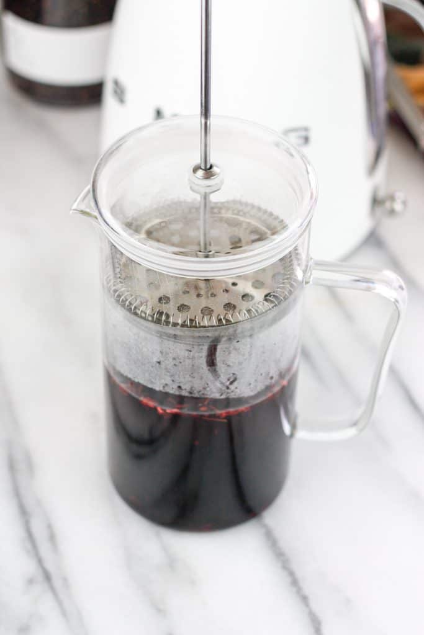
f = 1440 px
Operator: depth from camera for the perforated filter plate
In mm, please. Return JSON.
Robot: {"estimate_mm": 642}
Operator: Does the glass carafe or the surface at (64, 447) sit farther from the camera? Return JSON.
Robot: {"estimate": "surface at (64, 447)"}
Operator: Find the depth of the surface at (357, 228). In mm, please. Return JSON.
Robot: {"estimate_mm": 856}
Operator: Check whether the distance from the camera to the surface at (306, 107) exceeds 300 millimetres. Return JSON.
Robot: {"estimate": true}
Operator: What is the Euclidean distance between the glass carafe at (210, 317) and the surface at (357, 228) in mm? Return JSON.
Robot: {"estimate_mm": 249}
Operator: Where along the depth axis is the surface at (61, 272), counting from the camera in mm? Return JSON.
Robot: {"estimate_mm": 866}
Operator: Please compute the straight-line distance between the perforated filter plate at (203, 293) and the surface at (64, 447). In mm, please. Return JSON.
Robot: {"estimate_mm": 162}
